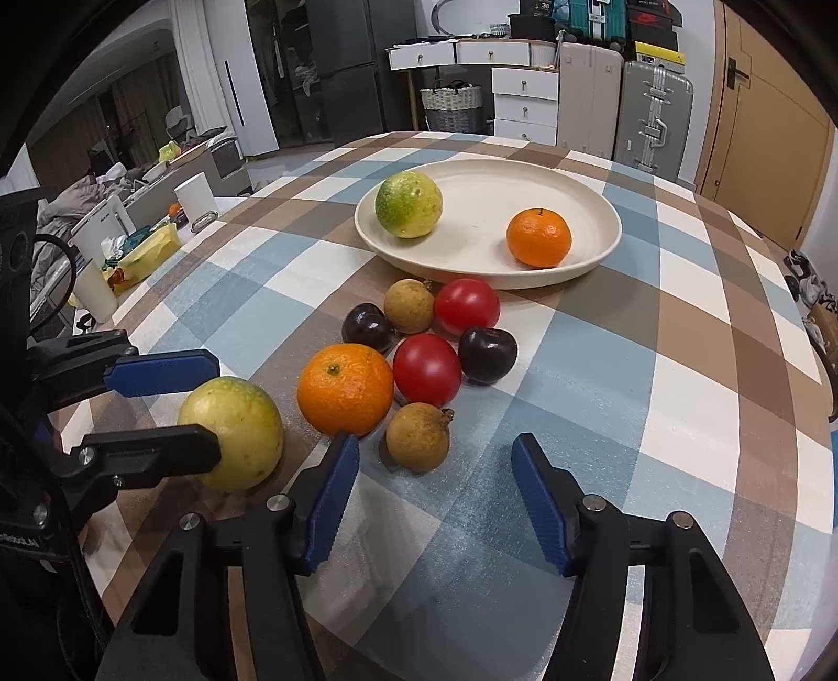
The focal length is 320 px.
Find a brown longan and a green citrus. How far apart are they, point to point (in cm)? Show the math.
Brown longan: pixel (418, 437), depth ≈ 11.7 cm
Green citrus: pixel (408, 204), depth ≈ 20.0 cm
Difference in the image plane ≈ 13.6 cm
Depth difference = 20.0 - 11.7 = 8.3 cm
Total distance = √(difference in the image plane² + depth difference²) = √(13.6² + 8.3²) = 15.9 cm
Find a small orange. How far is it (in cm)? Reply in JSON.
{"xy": [539, 238], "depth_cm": 18.0}
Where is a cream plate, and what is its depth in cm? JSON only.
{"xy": [592, 209], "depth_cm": 22.9}
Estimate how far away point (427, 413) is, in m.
0.12
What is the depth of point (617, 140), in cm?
111.5
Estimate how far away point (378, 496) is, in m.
0.13
